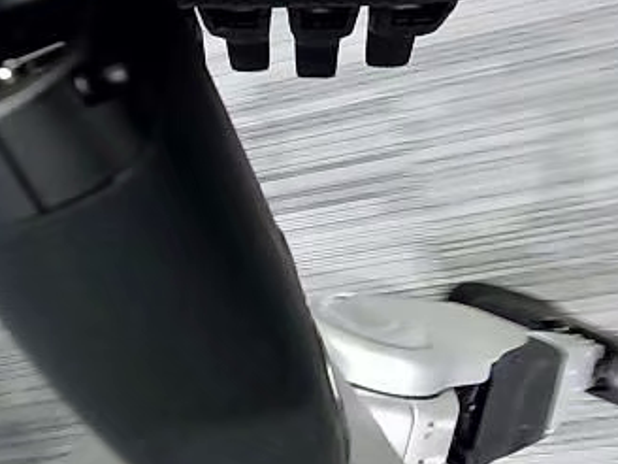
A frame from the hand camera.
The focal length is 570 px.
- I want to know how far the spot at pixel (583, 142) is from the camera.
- 618 mm.
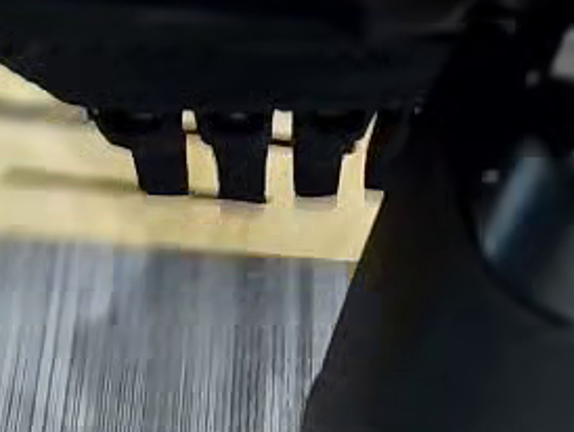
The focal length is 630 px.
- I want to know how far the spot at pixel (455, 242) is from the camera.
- 51 mm.
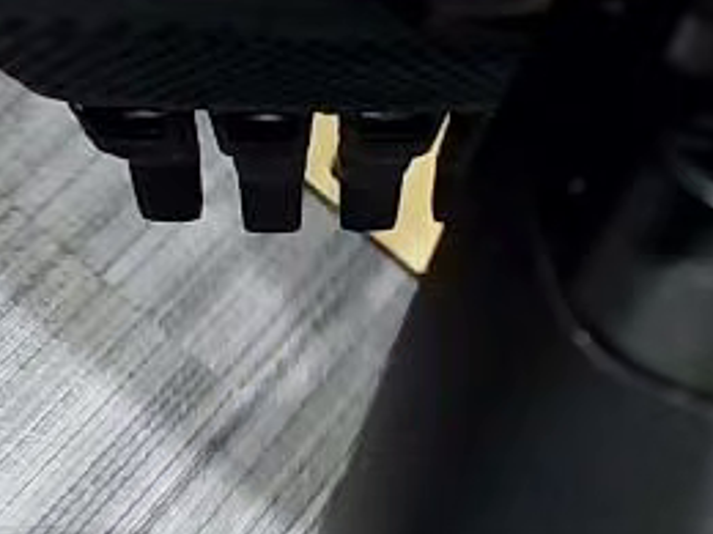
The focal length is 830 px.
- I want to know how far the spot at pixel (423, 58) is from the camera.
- 74 mm.
